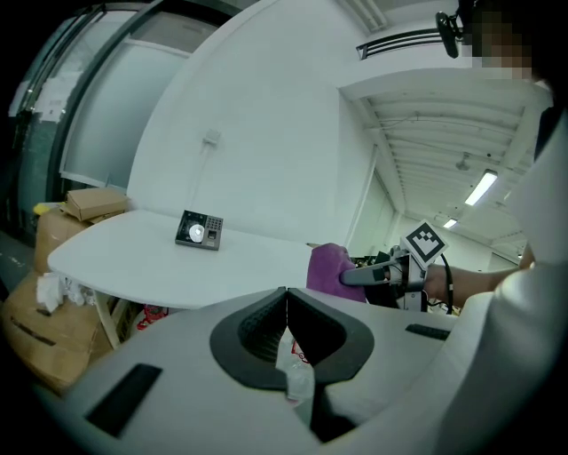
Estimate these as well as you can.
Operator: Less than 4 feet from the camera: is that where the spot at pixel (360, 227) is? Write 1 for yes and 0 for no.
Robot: 0
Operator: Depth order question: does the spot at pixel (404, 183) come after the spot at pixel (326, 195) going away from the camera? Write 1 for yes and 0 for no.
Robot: 1
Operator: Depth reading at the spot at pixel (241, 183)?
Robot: 2.7 feet
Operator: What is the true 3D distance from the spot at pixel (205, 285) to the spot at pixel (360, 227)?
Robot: 9.5 feet
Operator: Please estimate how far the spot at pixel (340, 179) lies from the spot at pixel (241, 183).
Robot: 3.8 feet
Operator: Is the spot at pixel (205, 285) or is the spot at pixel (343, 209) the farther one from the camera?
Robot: the spot at pixel (343, 209)
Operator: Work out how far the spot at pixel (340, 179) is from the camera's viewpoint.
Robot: 4.8 feet
